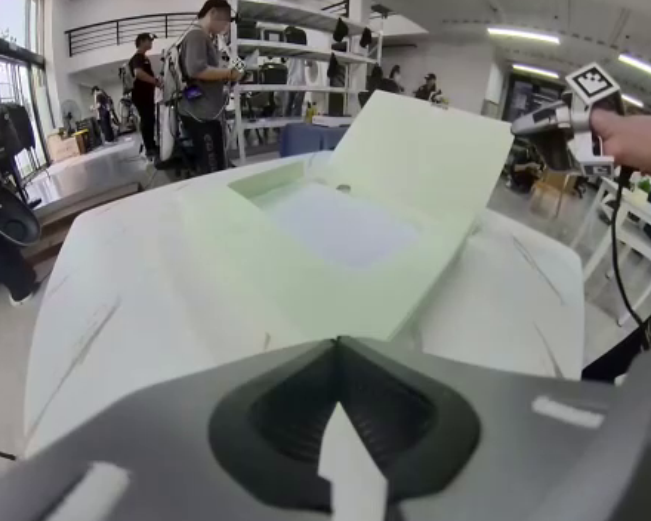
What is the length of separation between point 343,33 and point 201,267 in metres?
2.914

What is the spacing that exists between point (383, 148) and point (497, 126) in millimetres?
228

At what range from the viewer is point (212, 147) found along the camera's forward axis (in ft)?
4.466

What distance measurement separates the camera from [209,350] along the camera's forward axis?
170 mm

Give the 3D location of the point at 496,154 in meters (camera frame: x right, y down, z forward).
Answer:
(0.296, -0.175, 0.301)

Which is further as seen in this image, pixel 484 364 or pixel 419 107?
pixel 419 107

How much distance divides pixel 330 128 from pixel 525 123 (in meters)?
1.735

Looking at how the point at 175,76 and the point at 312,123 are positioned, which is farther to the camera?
the point at 312,123

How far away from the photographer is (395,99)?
427 mm

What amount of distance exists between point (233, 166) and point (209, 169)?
103.5cm

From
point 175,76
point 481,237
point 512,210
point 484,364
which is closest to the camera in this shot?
point 484,364

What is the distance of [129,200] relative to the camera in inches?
14.57

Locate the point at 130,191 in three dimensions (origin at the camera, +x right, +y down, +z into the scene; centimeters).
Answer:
(-191.3, -62.0, 171.8)

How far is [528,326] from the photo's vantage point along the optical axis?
0.184m

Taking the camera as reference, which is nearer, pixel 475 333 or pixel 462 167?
pixel 475 333

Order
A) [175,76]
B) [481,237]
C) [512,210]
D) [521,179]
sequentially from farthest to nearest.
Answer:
[521,179]
[512,210]
[175,76]
[481,237]

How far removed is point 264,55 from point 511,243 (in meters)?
3.042

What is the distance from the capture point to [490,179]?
304 millimetres

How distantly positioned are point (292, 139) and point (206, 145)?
83.5 cm

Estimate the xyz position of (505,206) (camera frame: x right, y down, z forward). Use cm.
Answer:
(222.7, -61.5, 225.7)

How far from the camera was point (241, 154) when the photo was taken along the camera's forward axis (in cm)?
196.2

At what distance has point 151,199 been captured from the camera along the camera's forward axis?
37.8 centimetres

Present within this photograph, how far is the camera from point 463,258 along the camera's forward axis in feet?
0.884
